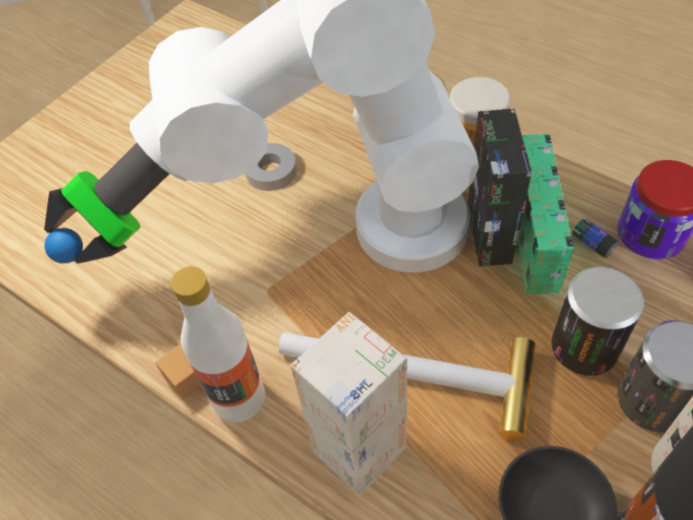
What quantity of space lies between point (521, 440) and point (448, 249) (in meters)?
0.24

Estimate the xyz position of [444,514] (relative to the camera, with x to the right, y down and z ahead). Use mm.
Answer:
(97, 253, 721)

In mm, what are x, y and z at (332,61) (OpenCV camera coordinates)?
(-12, -168, 618)

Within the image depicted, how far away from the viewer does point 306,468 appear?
2.483 feet

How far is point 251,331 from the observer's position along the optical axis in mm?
858

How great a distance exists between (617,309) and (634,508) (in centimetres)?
19.1

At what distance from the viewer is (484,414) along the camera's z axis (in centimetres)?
77.9

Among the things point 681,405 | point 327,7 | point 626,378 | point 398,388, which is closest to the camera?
point 327,7

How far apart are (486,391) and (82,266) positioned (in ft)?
1.72

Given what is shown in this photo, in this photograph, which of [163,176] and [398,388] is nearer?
[398,388]

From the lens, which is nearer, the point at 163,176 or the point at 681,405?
the point at 681,405

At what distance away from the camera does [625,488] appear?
0.72 metres

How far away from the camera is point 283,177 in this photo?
0.97 metres

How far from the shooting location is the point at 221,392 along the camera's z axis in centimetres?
73.1

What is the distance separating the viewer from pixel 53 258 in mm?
789

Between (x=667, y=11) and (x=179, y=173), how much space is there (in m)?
2.25

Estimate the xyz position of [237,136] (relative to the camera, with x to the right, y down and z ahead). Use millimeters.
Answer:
(-108, -123, 724)

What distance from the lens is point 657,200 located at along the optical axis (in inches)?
31.93

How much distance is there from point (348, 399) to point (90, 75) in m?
0.80

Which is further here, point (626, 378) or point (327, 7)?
point (626, 378)

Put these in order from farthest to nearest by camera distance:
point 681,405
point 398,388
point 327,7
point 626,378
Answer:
point 626,378 > point 681,405 > point 398,388 > point 327,7

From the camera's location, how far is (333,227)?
3.085ft

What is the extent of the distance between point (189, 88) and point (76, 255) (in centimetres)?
23.6
